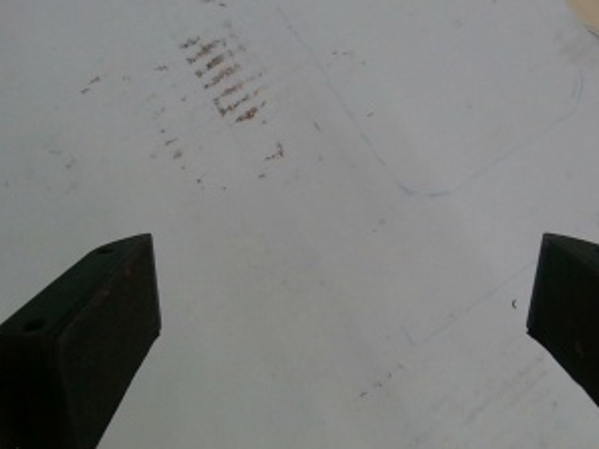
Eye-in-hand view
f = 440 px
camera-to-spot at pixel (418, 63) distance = 324 millimetres
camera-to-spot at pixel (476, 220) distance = 306 millimetres
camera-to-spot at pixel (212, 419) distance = 266 millimetres
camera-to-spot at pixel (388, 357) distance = 283 millimetres
